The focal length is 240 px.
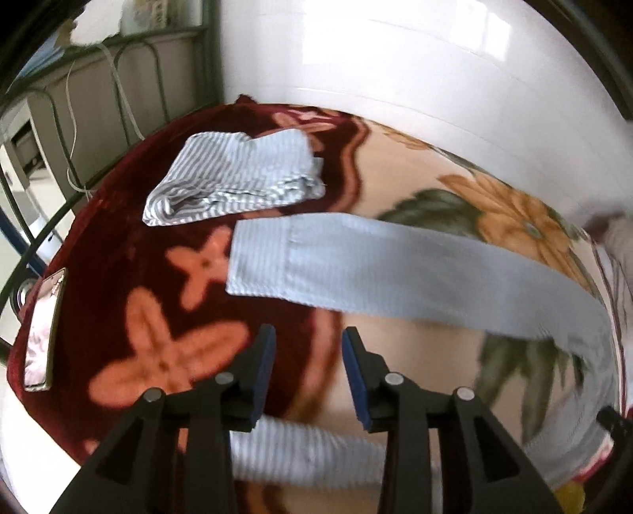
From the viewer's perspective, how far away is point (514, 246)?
1.031 ft

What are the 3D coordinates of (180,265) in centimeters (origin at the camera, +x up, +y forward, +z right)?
(0.5, 24.3, -14.0)

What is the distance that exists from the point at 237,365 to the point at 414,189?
0.394 meters

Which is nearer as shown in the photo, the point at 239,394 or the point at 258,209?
the point at 239,394

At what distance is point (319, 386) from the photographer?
196 millimetres

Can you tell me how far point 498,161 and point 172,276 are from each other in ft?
2.915

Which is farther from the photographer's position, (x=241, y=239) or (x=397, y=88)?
(x=397, y=88)

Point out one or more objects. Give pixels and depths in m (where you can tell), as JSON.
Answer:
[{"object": "white wall", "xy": [395, 59]}, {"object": "folded striped garment", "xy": [237, 178], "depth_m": 0.322}, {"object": "floral blanket", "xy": [158, 356], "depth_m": 0.191}, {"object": "metal bed rail", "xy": [215, 56]}, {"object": "phone", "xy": [43, 328]}]

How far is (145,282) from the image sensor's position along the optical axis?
22.3cm

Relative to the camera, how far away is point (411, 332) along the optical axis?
223 mm

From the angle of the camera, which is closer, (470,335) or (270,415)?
(270,415)

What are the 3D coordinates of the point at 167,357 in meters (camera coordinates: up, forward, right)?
(-0.083, 0.193, -0.132)

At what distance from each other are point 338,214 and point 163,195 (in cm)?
20.8

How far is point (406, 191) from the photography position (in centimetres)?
36.4

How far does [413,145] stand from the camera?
0.502 m

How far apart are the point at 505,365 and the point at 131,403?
0.404 m

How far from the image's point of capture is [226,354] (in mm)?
204

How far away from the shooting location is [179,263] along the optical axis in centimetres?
24.4
